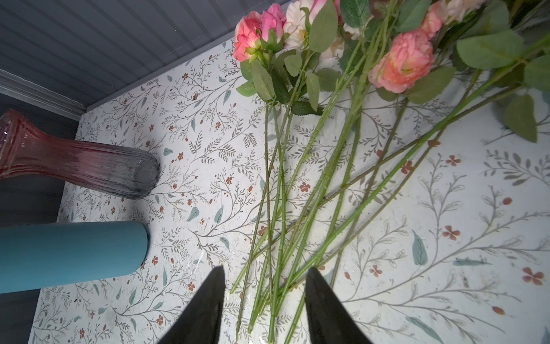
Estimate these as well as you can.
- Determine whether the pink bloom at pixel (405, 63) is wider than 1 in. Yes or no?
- Yes
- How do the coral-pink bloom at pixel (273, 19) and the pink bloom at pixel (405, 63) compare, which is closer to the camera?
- The pink bloom
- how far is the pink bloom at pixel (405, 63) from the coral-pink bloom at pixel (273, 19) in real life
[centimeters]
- 21.4 cm
